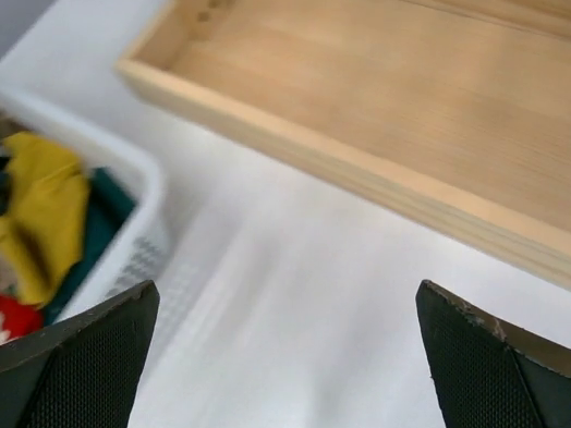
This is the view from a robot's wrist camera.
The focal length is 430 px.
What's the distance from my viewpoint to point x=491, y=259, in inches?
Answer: 12.6 inches.
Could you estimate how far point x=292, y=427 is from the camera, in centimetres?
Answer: 30.3 centimetres.
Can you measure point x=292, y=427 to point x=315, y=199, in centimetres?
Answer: 18.5 centimetres.
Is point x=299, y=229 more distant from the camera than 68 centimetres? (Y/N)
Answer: N.
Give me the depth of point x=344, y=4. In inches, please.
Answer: 18.3 inches.
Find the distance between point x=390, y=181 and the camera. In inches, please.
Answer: 12.4 inches.
